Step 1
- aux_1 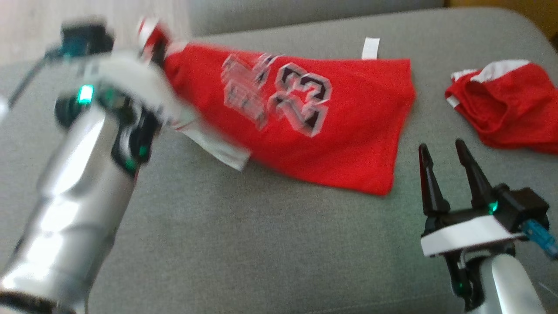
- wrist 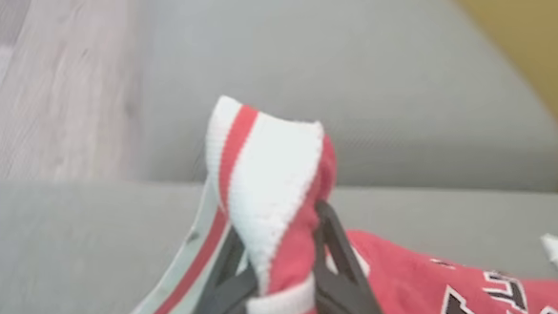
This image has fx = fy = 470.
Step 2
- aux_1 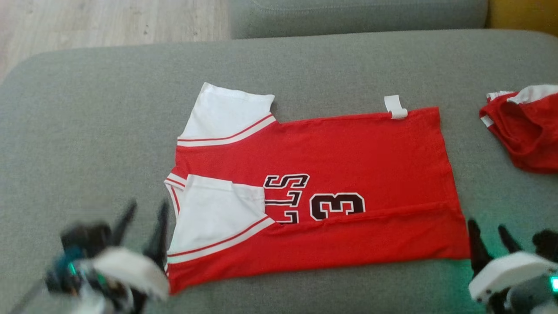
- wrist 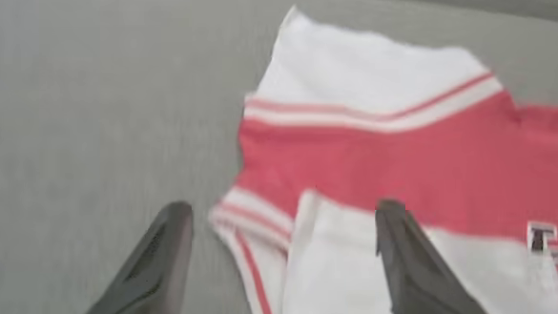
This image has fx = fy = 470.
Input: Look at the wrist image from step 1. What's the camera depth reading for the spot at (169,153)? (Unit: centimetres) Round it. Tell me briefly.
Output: It's about 53 cm away.
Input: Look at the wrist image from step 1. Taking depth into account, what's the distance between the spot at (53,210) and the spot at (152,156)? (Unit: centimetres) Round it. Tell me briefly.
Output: My estimate is 24 cm.
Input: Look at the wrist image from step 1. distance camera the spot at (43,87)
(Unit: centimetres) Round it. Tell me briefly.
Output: 94 cm from the camera.
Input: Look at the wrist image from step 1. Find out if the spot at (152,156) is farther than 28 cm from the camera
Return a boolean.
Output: True
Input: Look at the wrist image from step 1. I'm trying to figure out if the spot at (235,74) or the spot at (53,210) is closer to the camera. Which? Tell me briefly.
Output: The spot at (53,210) is the nearer one.
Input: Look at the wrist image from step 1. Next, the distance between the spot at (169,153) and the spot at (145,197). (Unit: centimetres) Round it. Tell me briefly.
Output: About 18 cm, straight-line.
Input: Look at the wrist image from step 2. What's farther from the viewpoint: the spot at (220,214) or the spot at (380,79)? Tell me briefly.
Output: The spot at (380,79), I'd say.
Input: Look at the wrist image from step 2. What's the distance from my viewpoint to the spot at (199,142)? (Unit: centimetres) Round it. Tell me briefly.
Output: About 24 cm.
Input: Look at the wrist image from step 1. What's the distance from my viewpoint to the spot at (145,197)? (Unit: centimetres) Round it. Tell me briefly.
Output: The spot at (145,197) sits about 35 cm away.
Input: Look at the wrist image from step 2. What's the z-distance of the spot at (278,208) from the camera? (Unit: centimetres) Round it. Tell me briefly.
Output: I'd say 22 cm.
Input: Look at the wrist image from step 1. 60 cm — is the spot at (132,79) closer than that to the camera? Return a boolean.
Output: False
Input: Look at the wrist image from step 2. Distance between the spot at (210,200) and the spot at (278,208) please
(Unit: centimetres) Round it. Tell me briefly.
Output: About 3 cm, straight-line.
